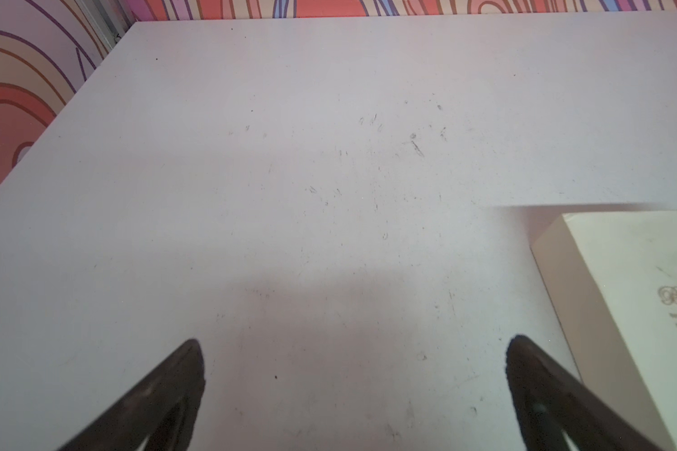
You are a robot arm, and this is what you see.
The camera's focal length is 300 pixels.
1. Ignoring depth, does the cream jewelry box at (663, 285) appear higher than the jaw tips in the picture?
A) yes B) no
A)
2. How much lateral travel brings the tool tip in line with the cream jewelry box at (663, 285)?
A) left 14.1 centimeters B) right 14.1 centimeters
B)
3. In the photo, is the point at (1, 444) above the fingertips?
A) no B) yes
A)
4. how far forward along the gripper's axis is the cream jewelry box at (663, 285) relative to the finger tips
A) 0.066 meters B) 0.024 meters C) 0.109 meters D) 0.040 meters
D)
